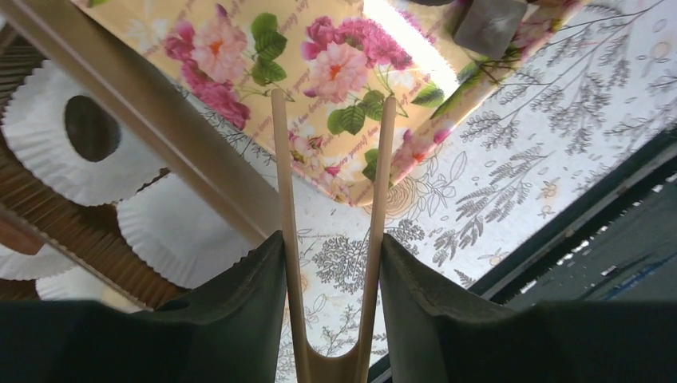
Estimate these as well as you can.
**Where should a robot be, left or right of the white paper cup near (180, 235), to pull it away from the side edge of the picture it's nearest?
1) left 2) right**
2

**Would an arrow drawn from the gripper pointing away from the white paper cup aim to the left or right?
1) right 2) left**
1

